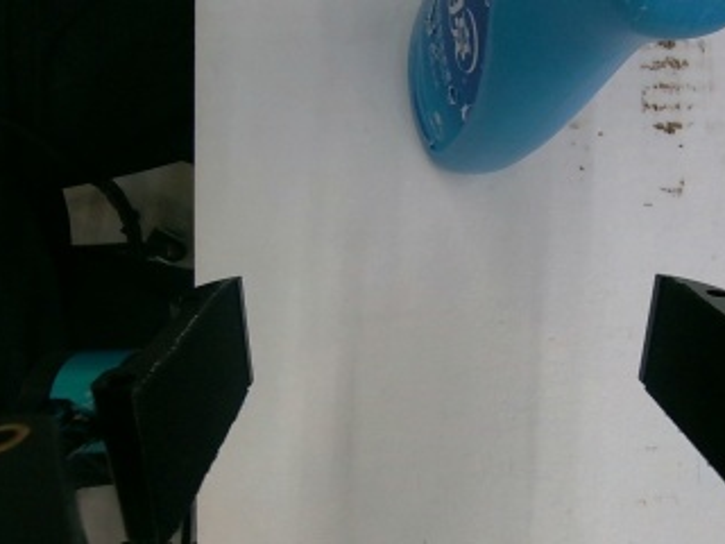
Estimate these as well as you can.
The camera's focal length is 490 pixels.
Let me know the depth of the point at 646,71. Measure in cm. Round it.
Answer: 25 cm
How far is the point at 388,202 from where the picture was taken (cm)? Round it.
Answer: 23 cm
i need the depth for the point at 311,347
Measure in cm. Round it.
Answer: 23 cm
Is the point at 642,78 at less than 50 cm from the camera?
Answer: Yes
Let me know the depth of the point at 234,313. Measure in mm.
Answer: 96 mm
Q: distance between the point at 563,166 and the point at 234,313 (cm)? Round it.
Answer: 20 cm
